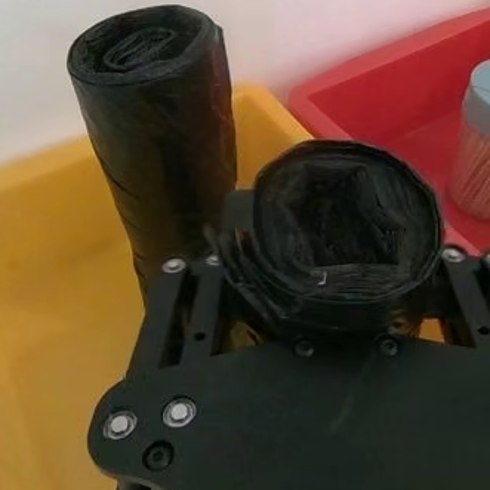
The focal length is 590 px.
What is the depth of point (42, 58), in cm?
24.4
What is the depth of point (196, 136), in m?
0.189
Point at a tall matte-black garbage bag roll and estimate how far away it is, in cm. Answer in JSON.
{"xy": [147, 68], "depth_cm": 17.4}
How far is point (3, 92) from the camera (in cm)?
24.3
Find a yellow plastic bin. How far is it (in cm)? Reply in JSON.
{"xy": [22, 283], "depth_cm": 28.4}
